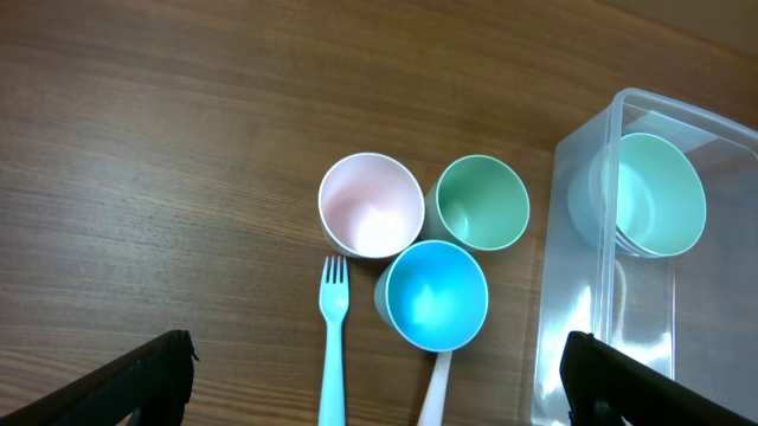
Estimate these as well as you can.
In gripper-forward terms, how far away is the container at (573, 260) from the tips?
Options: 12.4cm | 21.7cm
21.7cm

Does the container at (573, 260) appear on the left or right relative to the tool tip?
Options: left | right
right

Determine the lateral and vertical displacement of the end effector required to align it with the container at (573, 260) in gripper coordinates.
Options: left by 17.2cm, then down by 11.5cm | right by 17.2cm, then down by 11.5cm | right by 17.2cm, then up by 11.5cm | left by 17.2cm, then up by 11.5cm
right by 17.2cm, then down by 11.5cm

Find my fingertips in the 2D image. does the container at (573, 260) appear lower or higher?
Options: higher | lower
higher

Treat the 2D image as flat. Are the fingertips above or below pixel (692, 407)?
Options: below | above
above

